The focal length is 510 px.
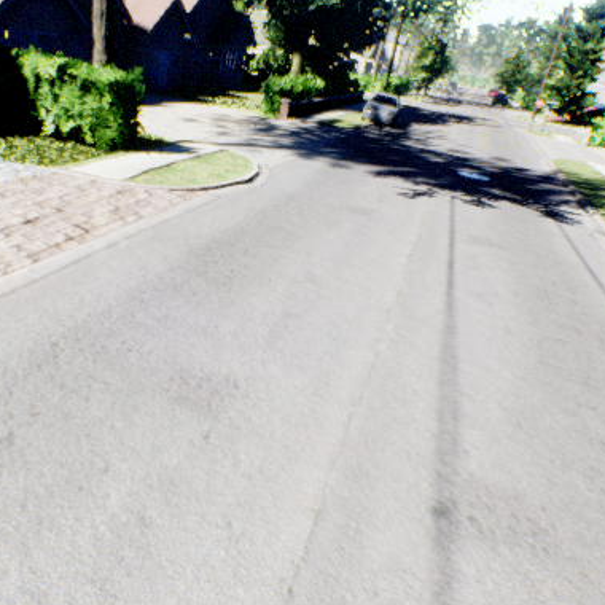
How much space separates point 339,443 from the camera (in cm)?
502

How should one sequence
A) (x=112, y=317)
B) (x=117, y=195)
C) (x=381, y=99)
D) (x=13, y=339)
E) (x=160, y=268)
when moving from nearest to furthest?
(x=13, y=339), (x=112, y=317), (x=160, y=268), (x=117, y=195), (x=381, y=99)

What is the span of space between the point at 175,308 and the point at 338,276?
9.76 feet

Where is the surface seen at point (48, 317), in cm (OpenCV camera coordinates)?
(-300, 17, 576)

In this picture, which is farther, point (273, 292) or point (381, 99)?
point (381, 99)

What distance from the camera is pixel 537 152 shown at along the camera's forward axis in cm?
2847

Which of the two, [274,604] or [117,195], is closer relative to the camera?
[274,604]

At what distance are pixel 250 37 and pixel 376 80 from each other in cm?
2280

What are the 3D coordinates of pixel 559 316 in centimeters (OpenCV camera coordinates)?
(399, 14, 867)

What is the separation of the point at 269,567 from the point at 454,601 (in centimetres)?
127

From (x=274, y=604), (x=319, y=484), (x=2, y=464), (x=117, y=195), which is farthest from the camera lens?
(x=117, y=195)

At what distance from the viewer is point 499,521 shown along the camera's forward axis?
4.63 metres

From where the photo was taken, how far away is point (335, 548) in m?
4.03

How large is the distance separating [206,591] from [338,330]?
152 inches

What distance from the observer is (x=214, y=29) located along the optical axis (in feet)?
112

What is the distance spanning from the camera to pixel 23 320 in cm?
560

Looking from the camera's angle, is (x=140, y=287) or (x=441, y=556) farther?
(x=140, y=287)

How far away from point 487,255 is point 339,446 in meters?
7.16

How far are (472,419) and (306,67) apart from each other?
38853 millimetres

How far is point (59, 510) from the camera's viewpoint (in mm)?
3723

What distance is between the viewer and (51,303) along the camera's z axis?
6.03 metres

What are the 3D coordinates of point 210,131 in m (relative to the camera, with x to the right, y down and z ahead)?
(-3.55, -6.62, 18.66)

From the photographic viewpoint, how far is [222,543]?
3830mm
